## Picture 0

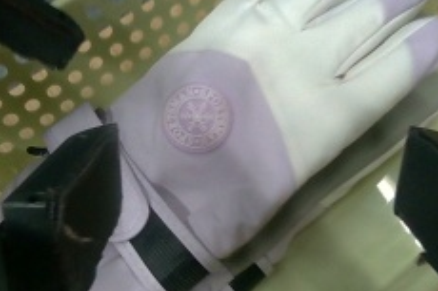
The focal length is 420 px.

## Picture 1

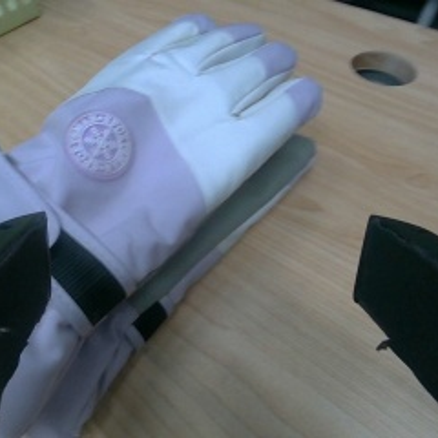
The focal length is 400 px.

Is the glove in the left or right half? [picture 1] Left
